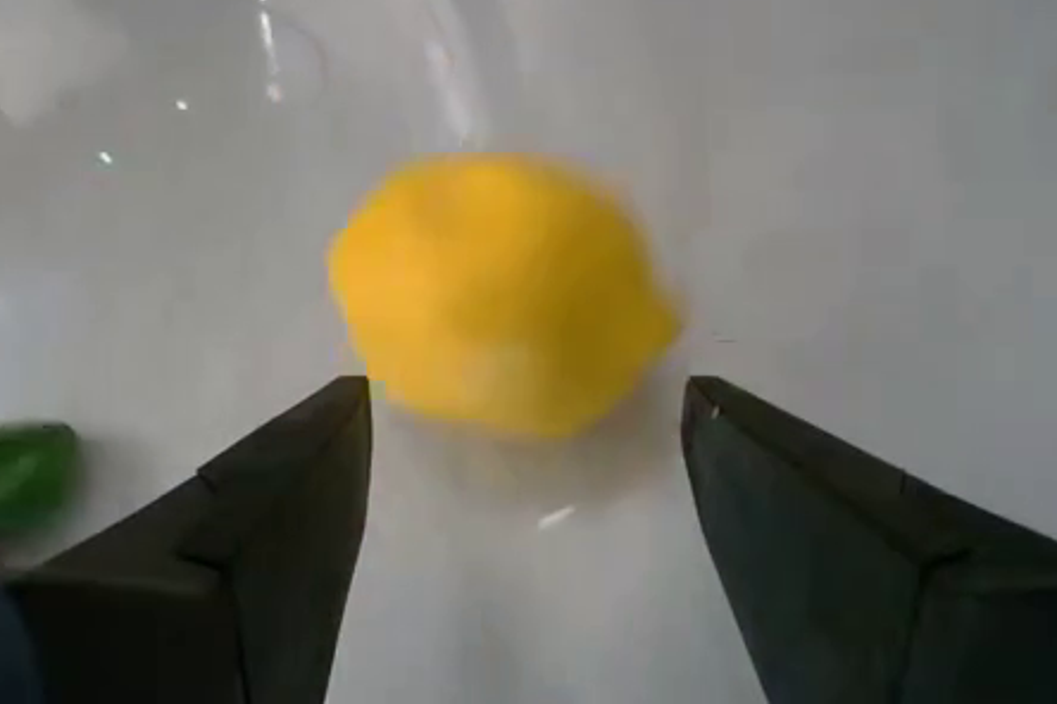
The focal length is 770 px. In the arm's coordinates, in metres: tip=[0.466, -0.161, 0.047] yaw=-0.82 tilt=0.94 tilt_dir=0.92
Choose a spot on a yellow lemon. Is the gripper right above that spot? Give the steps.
Yellow lemon: at (503, 293)
Going straight down, the gripper lands at: (576, 518)
Error right in the image ≈ -0.005 m
Error up in the image ≈ 0.024 m
Image right, in the arm's axes = (cos(yaw), sin(yaw)) = (cos(-0.82), sin(-0.82)) = (0.682, -0.731)
Image up, in the arm's axes = (-sin(yaw), cos(yaw)) = (0.731, 0.682)
Move = error right * image right + error up * image up = -0.005 * (0.682, -0.731) + 0.024 * (0.731, 0.682) = (0.014, 0.020) m
New position = tip + move = (0.466, -0.161) + (0.014, 0.020) = (0.480, -0.141) m
Length of the move = sqrt(0.014^2 + 0.020^2) = 0.024 m
Lined up (within 0.02 m)? 0.024 >= 0.02, so no
